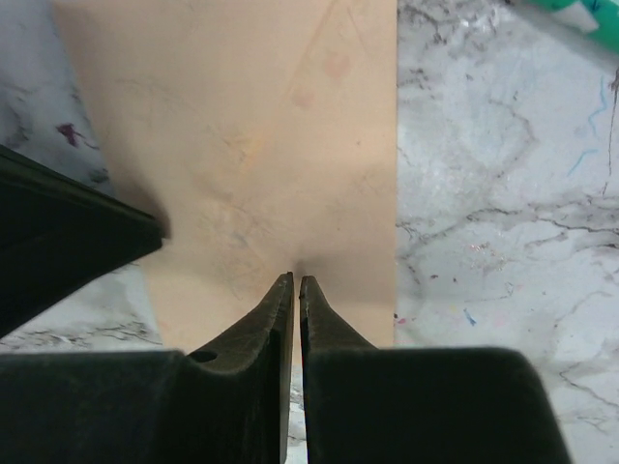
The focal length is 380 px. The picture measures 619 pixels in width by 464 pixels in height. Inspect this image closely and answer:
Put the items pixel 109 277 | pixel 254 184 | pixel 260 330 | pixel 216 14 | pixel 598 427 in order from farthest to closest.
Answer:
pixel 598 427 > pixel 109 277 > pixel 254 184 > pixel 216 14 > pixel 260 330

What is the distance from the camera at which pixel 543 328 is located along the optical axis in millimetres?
169

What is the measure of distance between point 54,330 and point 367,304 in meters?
0.16

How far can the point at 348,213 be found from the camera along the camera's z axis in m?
0.15

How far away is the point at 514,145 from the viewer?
13.4 cm

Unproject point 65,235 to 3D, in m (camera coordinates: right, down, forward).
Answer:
(-0.082, 0.000, 0.125)

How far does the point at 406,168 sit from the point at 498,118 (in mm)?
35

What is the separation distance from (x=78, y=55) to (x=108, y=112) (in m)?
0.02

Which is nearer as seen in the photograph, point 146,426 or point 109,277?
point 146,426

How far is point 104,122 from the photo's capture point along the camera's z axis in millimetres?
141

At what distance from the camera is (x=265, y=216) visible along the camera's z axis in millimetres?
152

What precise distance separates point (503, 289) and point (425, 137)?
0.250ft

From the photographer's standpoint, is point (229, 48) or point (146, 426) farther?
point (229, 48)

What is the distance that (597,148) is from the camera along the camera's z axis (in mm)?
132

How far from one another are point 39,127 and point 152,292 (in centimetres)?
8.1

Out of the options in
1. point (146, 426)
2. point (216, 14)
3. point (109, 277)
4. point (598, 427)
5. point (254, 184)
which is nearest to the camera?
point (146, 426)

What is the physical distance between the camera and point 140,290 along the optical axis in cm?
17.6

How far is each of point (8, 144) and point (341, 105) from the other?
0.13 metres

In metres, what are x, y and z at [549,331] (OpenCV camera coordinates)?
(0.107, 0.044, 0.170)

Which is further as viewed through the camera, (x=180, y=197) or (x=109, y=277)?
(x=109, y=277)

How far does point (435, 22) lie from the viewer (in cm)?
11.9

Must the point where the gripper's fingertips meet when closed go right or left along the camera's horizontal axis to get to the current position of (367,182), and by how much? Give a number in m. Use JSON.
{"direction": "right", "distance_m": 0.026}

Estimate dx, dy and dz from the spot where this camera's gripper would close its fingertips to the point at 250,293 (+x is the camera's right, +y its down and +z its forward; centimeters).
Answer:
(-2.2, 0.7, 2.1)

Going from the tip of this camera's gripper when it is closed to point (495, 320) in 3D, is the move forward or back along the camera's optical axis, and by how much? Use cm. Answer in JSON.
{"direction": "forward", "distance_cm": 2.0}

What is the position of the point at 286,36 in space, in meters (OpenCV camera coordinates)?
(-0.008, -0.065, 0.124)

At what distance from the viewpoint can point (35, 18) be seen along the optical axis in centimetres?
12.7

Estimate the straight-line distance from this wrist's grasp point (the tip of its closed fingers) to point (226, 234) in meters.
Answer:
0.04
